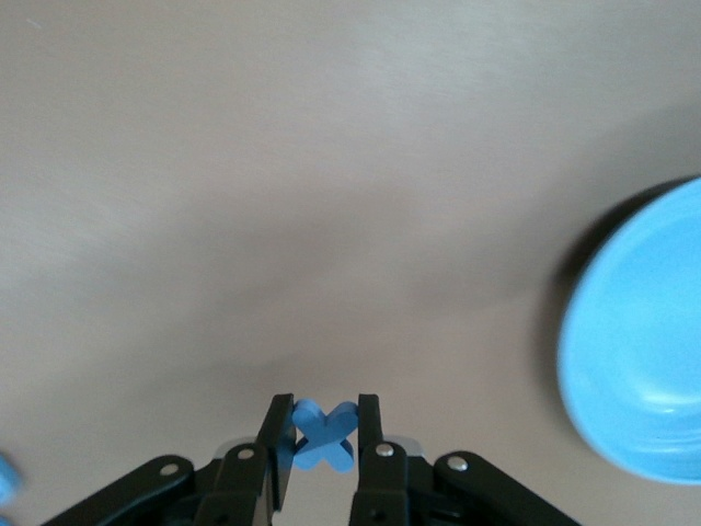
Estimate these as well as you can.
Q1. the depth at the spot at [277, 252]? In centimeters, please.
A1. 24.7

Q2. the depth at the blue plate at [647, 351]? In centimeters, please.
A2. 26.3

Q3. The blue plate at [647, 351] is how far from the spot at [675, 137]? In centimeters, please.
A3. 12.9

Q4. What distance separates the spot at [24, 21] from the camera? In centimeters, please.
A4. 21.3

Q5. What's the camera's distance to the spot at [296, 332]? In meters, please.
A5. 0.260

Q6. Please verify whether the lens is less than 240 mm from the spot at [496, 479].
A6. Yes

